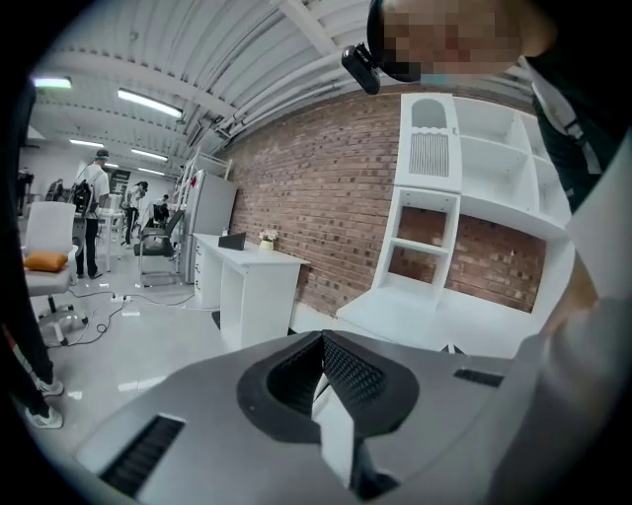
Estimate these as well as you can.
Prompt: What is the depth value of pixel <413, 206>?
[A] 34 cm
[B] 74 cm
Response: B

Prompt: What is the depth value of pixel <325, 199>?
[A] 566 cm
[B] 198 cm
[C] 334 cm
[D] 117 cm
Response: D

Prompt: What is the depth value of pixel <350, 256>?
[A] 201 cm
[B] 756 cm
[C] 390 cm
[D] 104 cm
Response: D

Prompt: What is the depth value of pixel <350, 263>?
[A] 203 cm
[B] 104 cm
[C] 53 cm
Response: B

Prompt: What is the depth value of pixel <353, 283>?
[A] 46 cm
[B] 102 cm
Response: B

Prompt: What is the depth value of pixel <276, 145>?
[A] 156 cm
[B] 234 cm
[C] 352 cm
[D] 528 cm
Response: A

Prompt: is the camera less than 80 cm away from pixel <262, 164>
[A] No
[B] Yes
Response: A

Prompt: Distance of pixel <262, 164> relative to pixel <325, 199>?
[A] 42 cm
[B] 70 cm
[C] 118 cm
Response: C

